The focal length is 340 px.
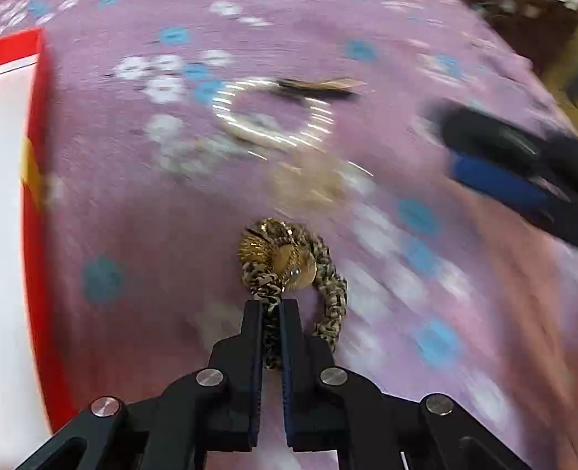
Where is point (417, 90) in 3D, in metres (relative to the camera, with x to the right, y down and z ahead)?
(0.110, -0.121, 0.253)

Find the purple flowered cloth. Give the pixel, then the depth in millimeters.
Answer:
[142, 239], 141 millimeters

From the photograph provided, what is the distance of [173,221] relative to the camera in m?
0.149

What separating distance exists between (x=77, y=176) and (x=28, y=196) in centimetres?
3.9

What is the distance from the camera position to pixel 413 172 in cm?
20.1

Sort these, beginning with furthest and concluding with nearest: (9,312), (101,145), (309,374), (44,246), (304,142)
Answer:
1. (304,142)
2. (101,145)
3. (44,246)
4. (9,312)
5. (309,374)

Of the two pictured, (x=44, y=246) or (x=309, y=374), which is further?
(x=44, y=246)

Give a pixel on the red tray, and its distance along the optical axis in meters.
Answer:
(35, 162), 0.126 meters

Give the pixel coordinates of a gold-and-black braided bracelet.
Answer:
[295, 260]

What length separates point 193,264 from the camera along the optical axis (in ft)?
0.466

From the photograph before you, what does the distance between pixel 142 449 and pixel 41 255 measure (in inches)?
3.88

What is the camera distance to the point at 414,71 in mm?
268

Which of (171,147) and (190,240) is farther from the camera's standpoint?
(171,147)

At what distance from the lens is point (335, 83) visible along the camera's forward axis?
216 millimetres

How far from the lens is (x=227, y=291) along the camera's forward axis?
14.0cm

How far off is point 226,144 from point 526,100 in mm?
388

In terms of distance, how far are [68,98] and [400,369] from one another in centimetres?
24.1

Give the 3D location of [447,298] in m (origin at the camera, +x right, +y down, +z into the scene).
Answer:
(0.084, 0.034, 0.164)

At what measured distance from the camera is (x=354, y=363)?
5.42 inches

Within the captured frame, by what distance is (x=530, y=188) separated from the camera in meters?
0.148
